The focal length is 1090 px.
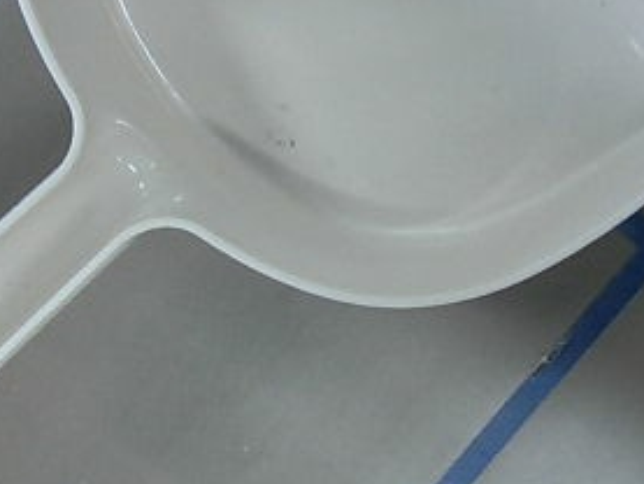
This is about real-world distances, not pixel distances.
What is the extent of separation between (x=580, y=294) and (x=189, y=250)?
137mm

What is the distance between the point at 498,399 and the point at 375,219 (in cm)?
7.8

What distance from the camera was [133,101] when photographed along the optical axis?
359 millimetres

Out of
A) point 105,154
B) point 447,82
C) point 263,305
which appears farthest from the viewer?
point 263,305

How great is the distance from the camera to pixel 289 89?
0.37m

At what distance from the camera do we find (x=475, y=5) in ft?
1.17

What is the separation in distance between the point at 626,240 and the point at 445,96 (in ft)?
0.26

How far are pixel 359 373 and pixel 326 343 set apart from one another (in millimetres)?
16

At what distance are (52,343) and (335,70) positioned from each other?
14.1 cm

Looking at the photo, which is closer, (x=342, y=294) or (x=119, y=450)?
(x=342, y=294)

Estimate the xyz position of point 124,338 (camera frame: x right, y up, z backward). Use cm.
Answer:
(-7.1, -3.5, -39.1)

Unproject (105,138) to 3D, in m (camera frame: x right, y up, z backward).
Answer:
(-0.067, 0.032, -0.338)

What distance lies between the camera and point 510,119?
362mm

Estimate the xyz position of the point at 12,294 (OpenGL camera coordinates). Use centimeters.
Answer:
(-8.9, -1.5, -31.6)

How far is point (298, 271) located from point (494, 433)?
9.8cm

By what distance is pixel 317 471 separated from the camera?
1.294 ft

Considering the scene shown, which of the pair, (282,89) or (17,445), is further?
(17,445)

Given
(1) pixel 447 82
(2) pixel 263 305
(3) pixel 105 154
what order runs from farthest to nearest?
1. (2) pixel 263 305
2. (1) pixel 447 82
3. (3) pixel 105 154

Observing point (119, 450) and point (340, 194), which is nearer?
point (340, 194)

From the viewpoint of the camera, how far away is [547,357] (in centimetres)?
38.0

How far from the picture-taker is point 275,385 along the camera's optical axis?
39.0 cm

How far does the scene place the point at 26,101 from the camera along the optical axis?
37.7 centimetres

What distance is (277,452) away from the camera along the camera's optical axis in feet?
1.29
